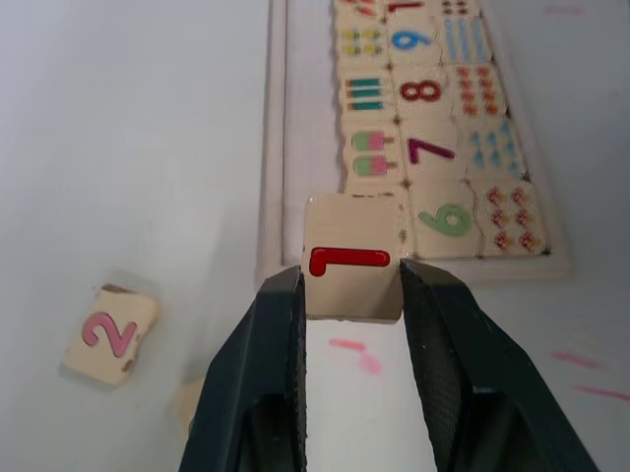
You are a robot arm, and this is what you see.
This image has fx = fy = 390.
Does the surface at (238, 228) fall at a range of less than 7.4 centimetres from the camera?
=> No
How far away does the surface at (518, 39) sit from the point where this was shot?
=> 22.0 centimetres
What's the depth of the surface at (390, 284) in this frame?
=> 10.1 centimetres
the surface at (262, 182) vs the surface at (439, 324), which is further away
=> The surface at (262, 182)
